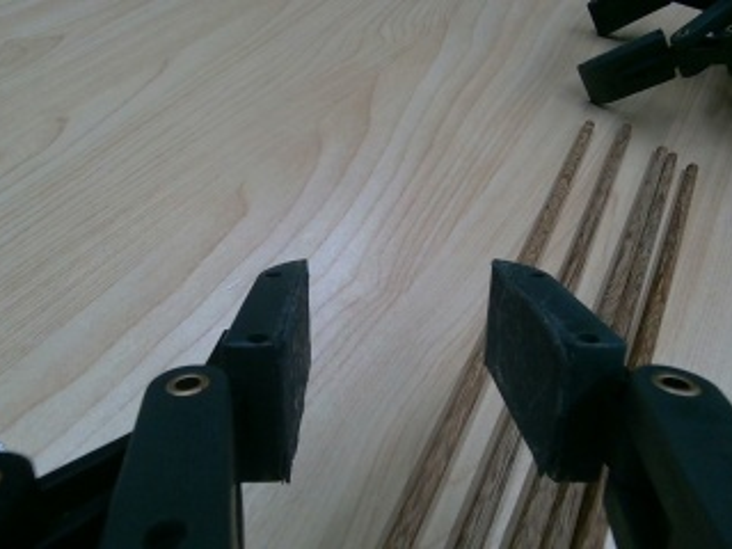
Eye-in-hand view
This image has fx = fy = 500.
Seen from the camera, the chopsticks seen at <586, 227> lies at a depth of 8.2 inches.
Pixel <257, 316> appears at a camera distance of 3.2 inches.
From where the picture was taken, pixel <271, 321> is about 3.2 inches away.
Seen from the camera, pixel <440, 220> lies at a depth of 8.1 inches.
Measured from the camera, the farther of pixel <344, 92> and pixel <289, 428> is pixel <344, 92>.
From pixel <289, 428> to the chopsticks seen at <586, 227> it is 6.8 inches.
